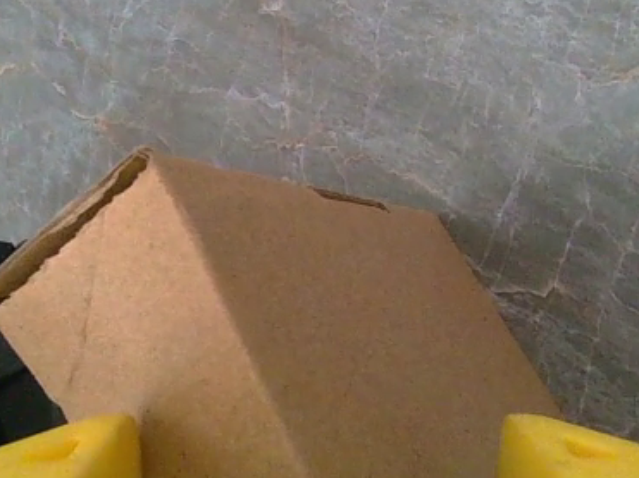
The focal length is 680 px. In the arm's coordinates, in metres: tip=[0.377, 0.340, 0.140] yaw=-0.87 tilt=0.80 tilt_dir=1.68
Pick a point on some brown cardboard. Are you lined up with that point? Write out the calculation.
Brown cardboard: at (309, 355)
Spot straight below the gripper: (321, 446)
Offset right in the picture: about -0.004 m
Offset up in the picture: about 0.012 m
Picture right, in the arm's axes = (cos(yaw), sin(yaw)) = (cos(-0.87), sin(-0.87)) = (0.645, -0.764)
Picture up, in the arm's axes = (-sin(yaw), cos(yaw)) = (0.764, 0.645)
Move = offset right * picture right + offset up * picture up = -0.004 * (0.645, -0.764) + 0.012 * (0.764, 0.645) = (0.007, 0.011) m
New position = tip + move = (0.377, 0.340) + (0.007, 0.011) = (0.384, 0.351) m
Distance to move = sqrt(0.007^2 + 0.011^2) = 0.013 m
Lined up (within 0.02 m)? 0.013 < 0.02, so yes
